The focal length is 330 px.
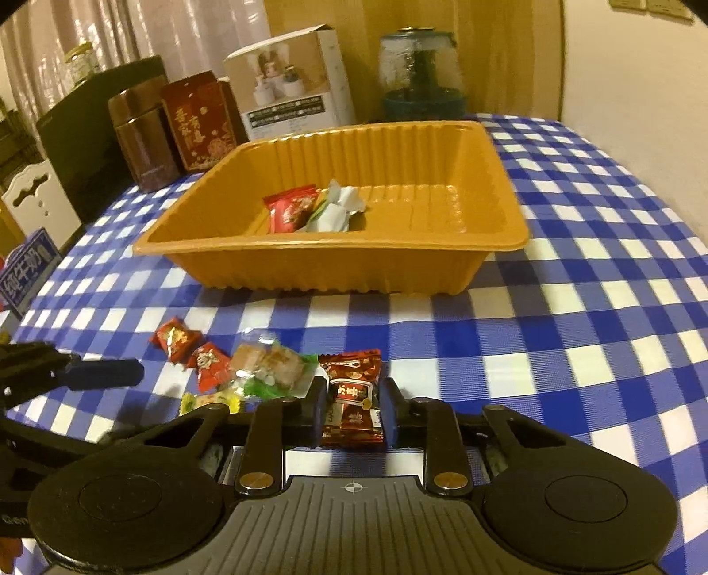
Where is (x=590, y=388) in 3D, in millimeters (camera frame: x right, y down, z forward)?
(137, 48, 150)

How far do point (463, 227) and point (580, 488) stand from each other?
24.9 centimetres

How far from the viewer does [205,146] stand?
0.452m

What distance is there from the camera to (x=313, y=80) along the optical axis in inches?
13.68

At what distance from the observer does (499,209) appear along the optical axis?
0.176 meters

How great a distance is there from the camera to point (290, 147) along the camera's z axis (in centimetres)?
33.6

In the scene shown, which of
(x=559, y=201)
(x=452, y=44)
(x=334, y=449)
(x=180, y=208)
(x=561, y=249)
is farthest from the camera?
(x=452, y=44)

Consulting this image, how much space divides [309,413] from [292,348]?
0.381 feet

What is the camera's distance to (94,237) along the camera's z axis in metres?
0.409

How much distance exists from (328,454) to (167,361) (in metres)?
0.145

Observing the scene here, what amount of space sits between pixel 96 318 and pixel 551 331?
40.0cm

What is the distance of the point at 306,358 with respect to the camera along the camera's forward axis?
0.643 feet

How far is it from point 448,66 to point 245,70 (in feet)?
0.884

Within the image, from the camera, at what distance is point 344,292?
236mm

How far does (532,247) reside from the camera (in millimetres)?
240

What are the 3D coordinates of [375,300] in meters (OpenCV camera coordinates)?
(0.015, -0.004, 0.227)

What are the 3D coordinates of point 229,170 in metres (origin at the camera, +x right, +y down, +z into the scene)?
(-0.133, -0.146, 0.318)

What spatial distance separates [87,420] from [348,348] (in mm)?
213

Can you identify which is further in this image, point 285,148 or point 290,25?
point 290,25

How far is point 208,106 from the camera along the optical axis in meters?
0.401

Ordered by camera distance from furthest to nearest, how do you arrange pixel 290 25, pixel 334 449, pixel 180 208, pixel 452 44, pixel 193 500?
pixel 290 25 > pixel 452 44 > pixel 180 208 > pixel 334 449 > pixel 193 500

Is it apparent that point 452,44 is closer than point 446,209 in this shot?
No

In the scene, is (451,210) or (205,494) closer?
(205,494)
